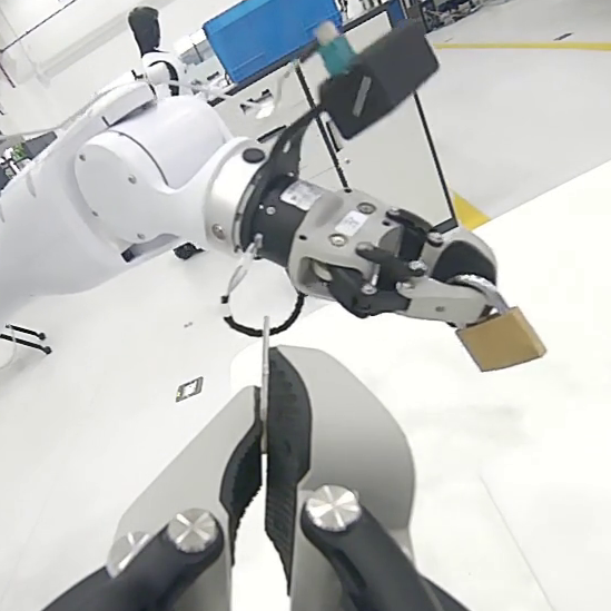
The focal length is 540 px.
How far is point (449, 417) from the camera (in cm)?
42.7
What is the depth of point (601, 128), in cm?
210.4
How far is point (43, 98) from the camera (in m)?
5.897
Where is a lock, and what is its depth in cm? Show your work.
Location: (501, 338)
Edges: (462, 342), (514, 307)
Size in pixels = √((514 - 462)² + (342 - 307)²) = 63 px
True size ≈ 3.5 cm
Distance = focal length × true size / size in pixels = 540 × 3.5 / 63 = 30.0 cm
